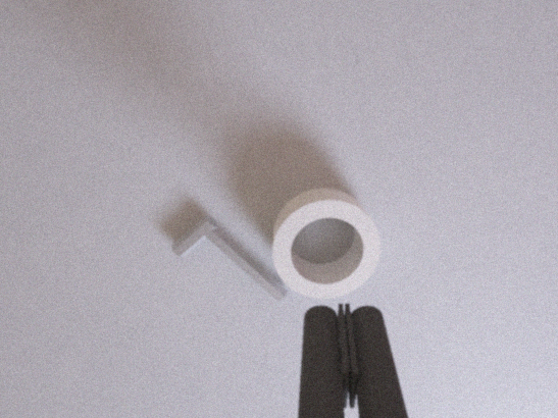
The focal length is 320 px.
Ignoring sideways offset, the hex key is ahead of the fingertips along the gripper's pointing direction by 36 mm.
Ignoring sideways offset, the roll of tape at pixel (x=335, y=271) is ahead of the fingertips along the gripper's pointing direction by 37 mm.
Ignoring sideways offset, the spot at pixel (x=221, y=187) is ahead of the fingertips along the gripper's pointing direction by 44 mm.
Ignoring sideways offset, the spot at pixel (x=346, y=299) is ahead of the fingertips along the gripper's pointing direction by 45 mm.
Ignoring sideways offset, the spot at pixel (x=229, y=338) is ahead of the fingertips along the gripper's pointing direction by 36 mm.
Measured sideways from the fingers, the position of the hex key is 49 mm left.
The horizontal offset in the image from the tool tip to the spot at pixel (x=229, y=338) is 57 mm left.
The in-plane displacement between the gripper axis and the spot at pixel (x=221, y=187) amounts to 52 mm left and 36 mm up.
